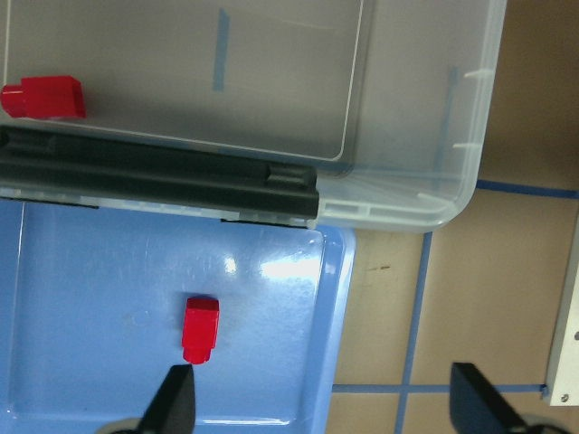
what is distance of the spot at (562, 247) to the camera approximately 490 mm
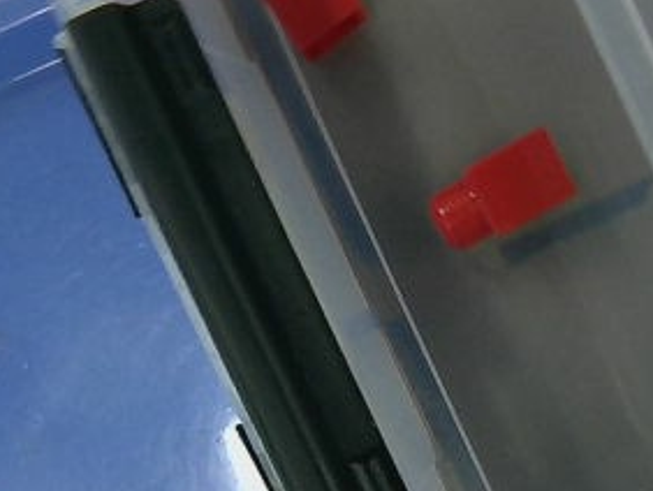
what is distance of the spot at (647, 438) to the camera approximately 465 mm
